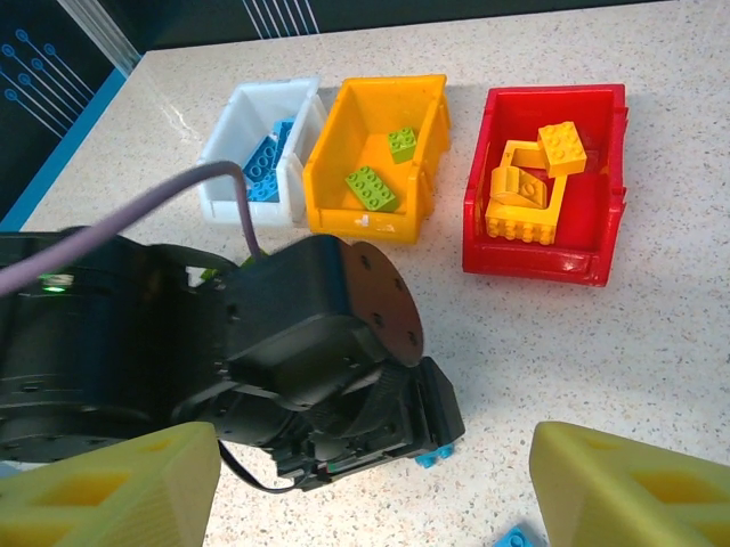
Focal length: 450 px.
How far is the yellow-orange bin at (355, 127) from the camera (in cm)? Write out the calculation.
Physical span ≈ 13.5 cm
Opposite edges: (314, 146), (439, 161)
Span in the image = sqrt((439 - 314)^2 + (161 - 146)^2) = 126 px
Distance from the camera = focal length * physical span / span in the image = 450 * 13.5 / 126 = 48.2 cm
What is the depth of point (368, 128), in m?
0.55
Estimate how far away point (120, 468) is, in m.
0.07
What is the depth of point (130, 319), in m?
0.16
